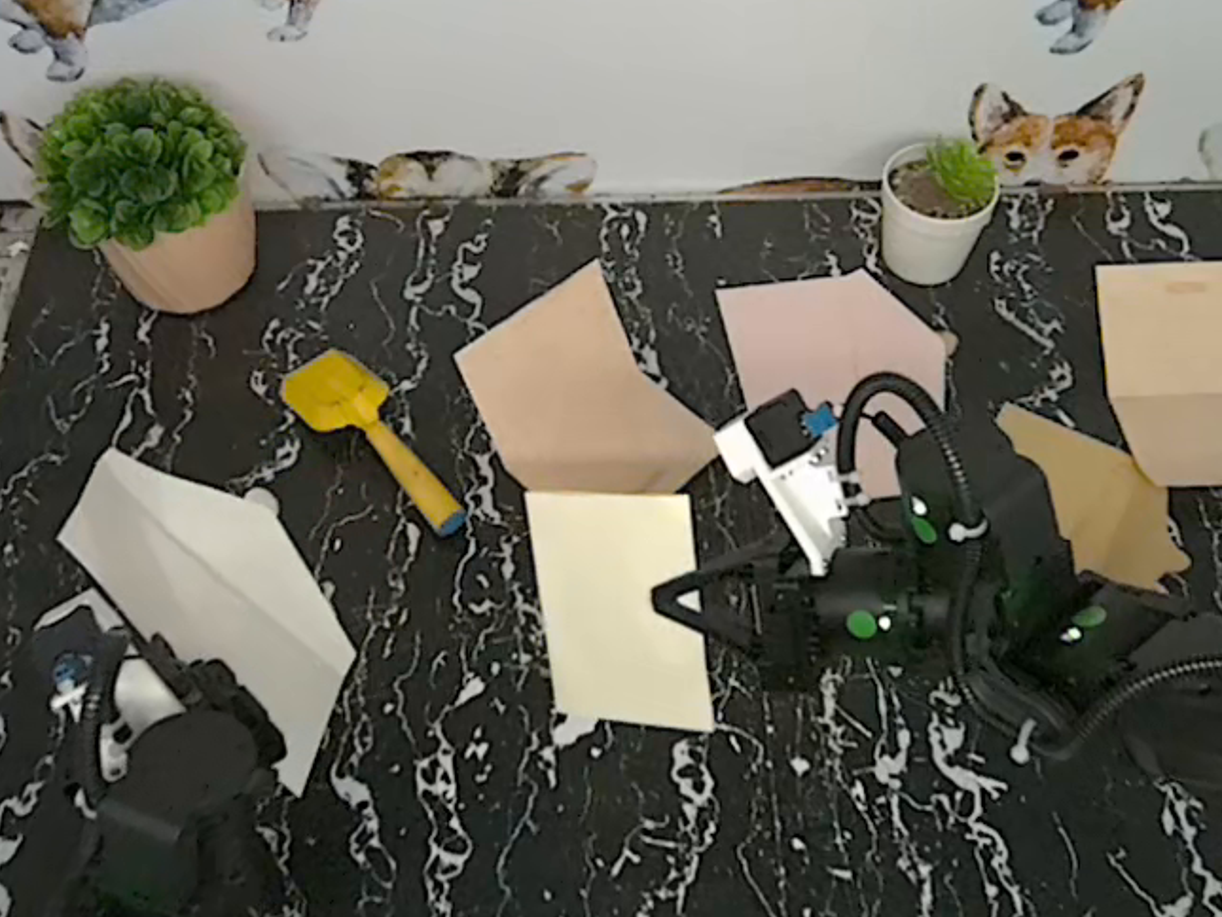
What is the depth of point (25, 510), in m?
1.050
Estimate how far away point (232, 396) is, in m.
1.114
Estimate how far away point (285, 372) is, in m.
1.121
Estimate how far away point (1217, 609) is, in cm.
99.1
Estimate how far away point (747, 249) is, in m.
1.216
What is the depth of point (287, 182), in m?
1.266
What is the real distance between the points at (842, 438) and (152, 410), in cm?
60.2
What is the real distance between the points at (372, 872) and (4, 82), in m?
0.700
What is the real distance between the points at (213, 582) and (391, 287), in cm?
34.6
